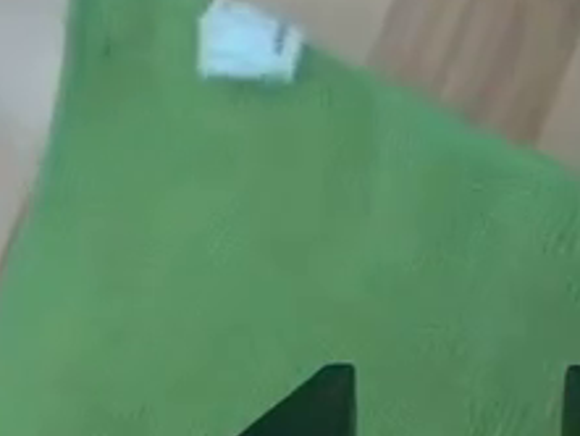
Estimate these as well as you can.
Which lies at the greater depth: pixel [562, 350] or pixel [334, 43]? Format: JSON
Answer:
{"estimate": "pixel [334, 43]"}
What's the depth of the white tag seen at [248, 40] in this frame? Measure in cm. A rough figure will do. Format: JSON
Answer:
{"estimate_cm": 18}
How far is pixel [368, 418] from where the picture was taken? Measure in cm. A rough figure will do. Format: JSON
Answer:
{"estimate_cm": 18}
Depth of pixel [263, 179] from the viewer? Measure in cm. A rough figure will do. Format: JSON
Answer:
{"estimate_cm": 21}
